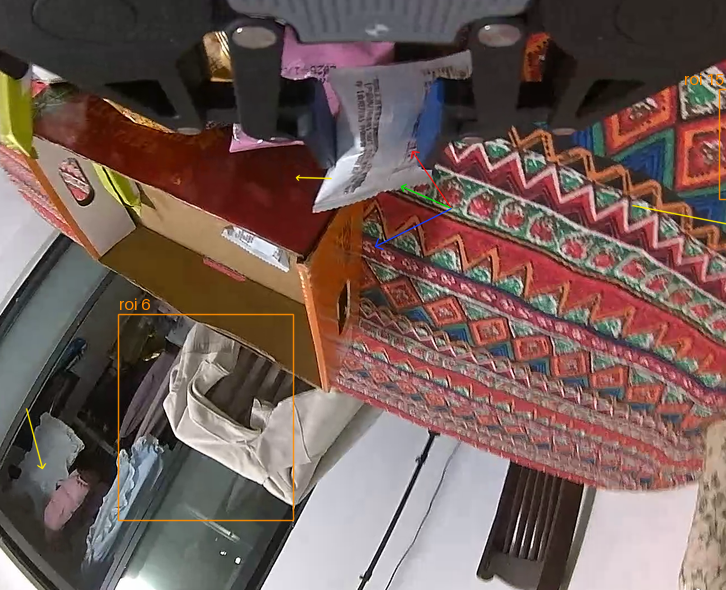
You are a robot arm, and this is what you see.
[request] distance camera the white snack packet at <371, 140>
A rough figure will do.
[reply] 5 inches
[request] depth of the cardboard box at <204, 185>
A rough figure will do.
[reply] 8 inches
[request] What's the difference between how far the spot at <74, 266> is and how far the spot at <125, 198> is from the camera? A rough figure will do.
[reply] 78 inches
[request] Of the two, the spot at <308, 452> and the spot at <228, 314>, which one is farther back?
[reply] The spot at <308, 452>
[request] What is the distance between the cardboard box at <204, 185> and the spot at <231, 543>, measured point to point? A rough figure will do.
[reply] 79 inches
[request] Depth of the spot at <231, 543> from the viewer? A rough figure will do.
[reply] 66 inches
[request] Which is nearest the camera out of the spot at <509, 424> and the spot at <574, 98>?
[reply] The spot at <574, 98>
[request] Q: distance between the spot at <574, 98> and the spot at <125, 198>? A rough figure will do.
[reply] 16 inches
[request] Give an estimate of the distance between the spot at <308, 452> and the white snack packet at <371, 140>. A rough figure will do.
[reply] 42 inches
